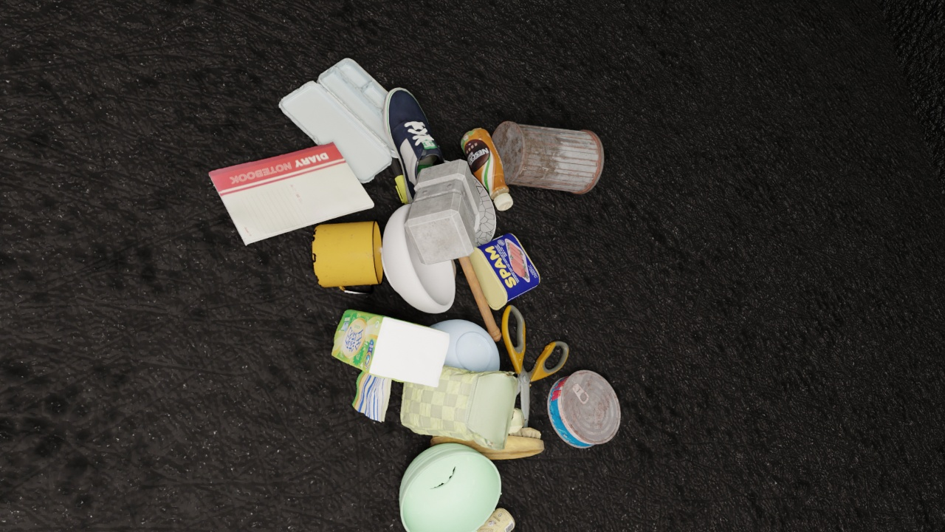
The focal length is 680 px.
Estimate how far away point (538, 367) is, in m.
1.175
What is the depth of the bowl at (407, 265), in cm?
106.4
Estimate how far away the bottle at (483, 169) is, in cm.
128.5
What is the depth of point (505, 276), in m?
1.169
